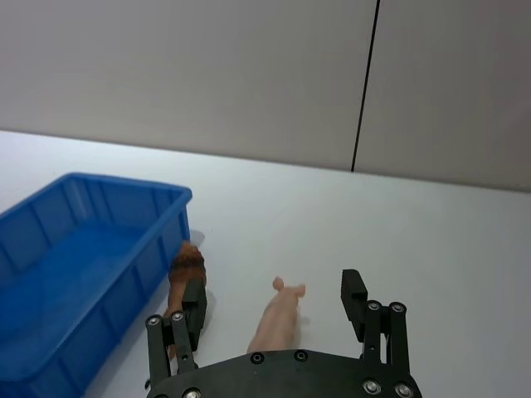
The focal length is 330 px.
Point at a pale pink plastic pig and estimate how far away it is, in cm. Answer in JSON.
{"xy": [274, 336], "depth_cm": 26.6}
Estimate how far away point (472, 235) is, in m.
0.424
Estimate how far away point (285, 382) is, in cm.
10.3
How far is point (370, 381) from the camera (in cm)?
10.4
